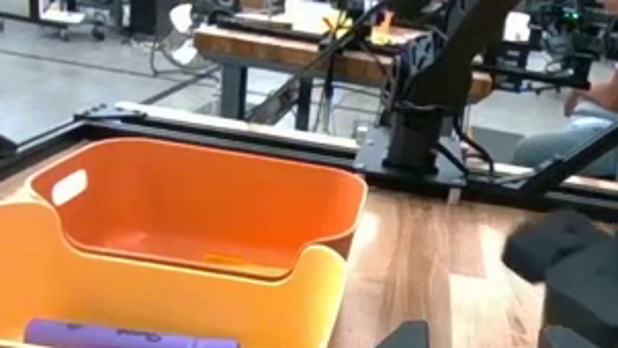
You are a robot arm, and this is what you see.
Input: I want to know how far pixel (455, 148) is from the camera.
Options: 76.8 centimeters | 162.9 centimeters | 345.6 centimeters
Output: 76.8 centimeters
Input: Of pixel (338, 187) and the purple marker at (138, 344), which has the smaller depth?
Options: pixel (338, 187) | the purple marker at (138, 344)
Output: the purple marker at (138, 344)
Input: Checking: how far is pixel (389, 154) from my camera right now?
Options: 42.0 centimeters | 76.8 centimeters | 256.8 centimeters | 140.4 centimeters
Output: 76.8 centimeters
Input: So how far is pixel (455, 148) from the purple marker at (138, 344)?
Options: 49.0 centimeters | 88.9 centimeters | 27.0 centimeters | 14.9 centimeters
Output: 49.0 centimeters
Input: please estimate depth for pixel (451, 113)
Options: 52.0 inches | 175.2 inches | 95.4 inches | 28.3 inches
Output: 28.3 inches
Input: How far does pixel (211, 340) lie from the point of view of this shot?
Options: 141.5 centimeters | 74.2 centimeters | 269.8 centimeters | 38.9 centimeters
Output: 38.9 centimeters
